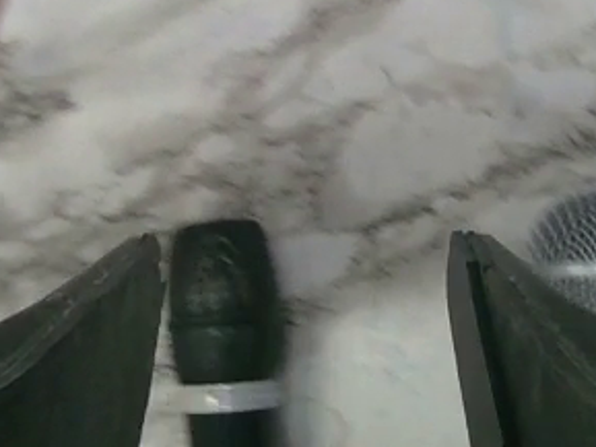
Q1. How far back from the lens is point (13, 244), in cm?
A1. It's roughly 38.7 cm from the lens.

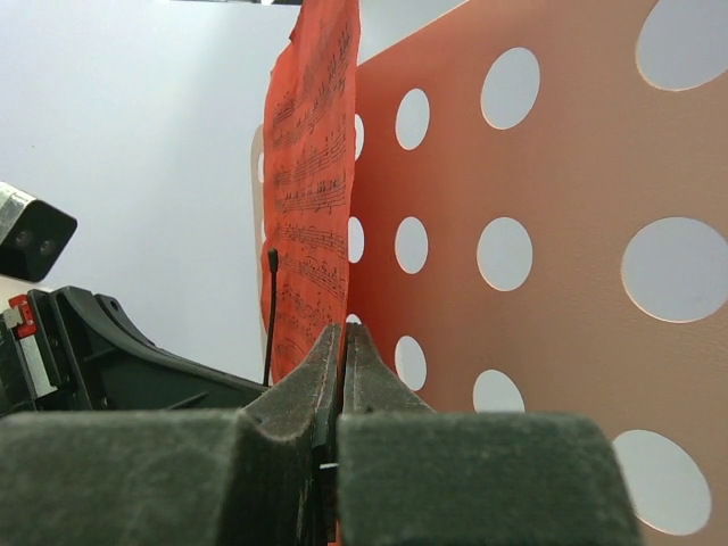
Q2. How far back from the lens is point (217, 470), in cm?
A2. It's roughly 3.3 cm from the lens.

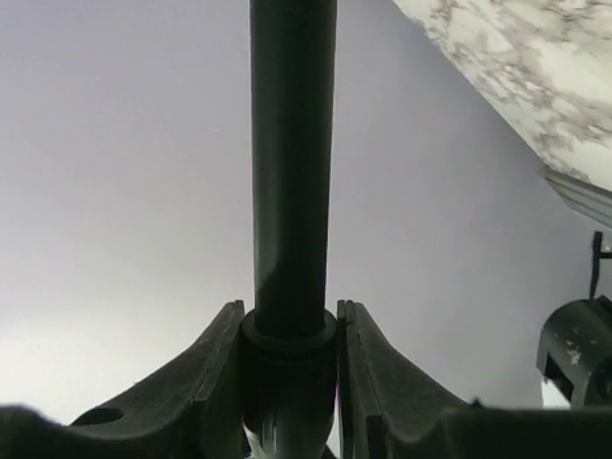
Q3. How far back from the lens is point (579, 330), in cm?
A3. It's roughly 40.9 cm from the lens.

